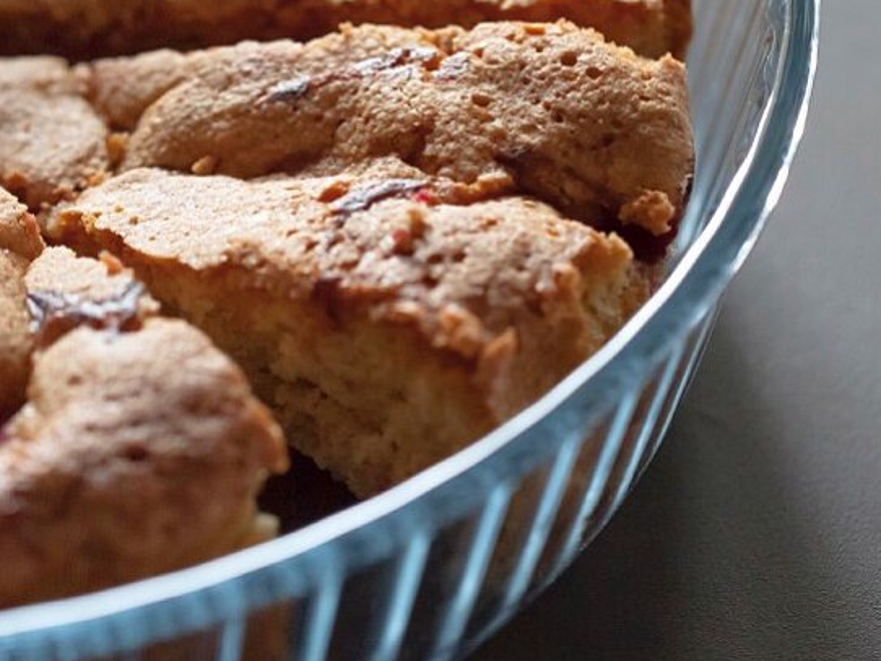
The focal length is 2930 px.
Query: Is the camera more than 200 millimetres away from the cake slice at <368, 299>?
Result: Yes.
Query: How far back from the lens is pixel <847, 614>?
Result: 408 millimetres.
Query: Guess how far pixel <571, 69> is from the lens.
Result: 400 millimetres.
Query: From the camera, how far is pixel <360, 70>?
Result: 402 millimetres.
